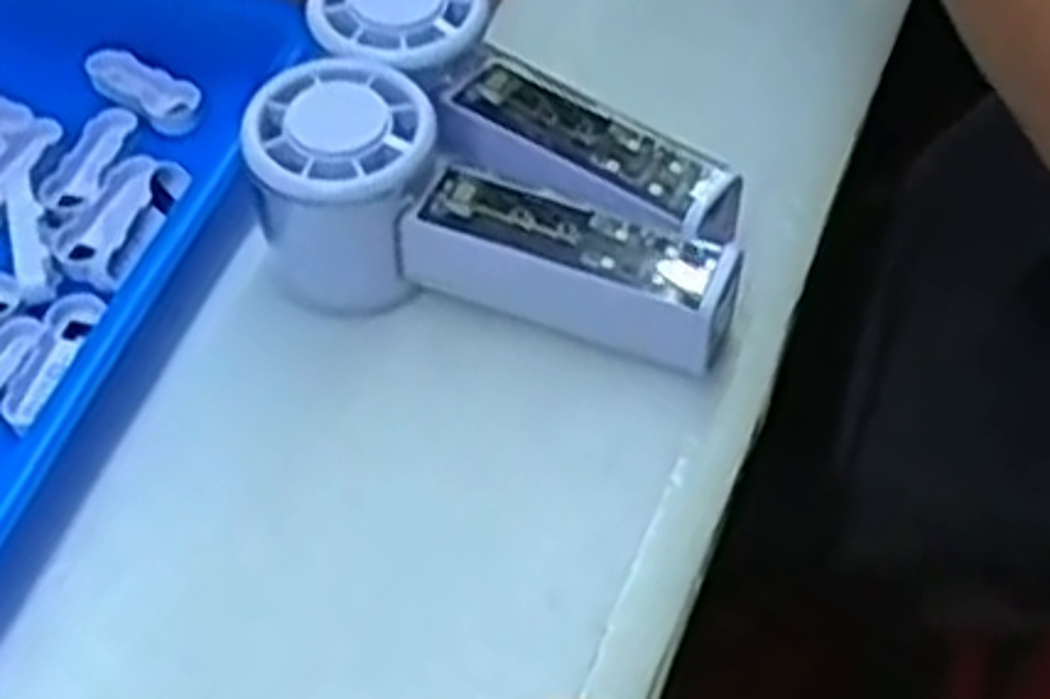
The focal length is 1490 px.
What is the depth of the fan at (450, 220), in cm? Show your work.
Edges: (249, 167), (743, 258)
True span ≈ 15.4 cm
Span in pixels = √((743 − 249)² + (258 − 167)²) = 502 px
Depth = focal length × true span ÷ span in pixels = 1490 × 15.4 ÷ 502 = 45.7 cm
